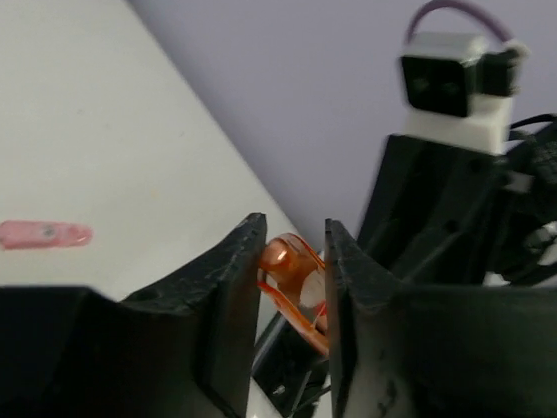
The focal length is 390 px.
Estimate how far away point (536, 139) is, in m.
0.26
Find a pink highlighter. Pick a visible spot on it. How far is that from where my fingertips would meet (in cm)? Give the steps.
Where the fingertips would meet: at (293, 226), depth: about 14.9 cm
Pink highlighter: at (16, 234), depth: about 36.8 cm
Forward = object depth - fingertip depth = 36.8 - 14.9 = 21.9 cm
Right of the fingertips: about -27.1 cm
Down from the fingertips: about 3.2 cm
Distance = sqrt(forward^2 + right^2 + down^2) = sqrt(21.9^2 + (-27.1)^2 + 3.2^2) = 35.0 cm
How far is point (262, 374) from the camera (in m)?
0.51
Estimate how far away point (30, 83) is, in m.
0.49
